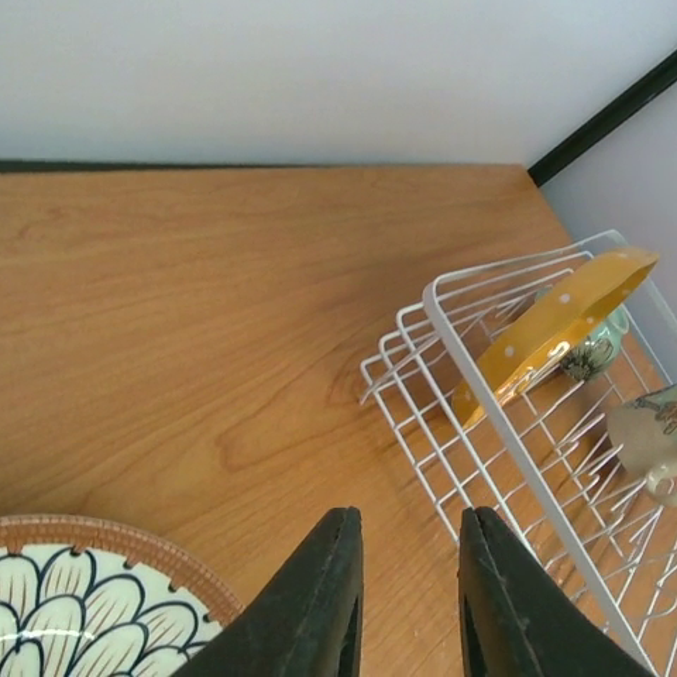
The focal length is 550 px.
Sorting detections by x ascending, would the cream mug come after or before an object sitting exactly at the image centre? after
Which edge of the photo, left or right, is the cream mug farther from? left
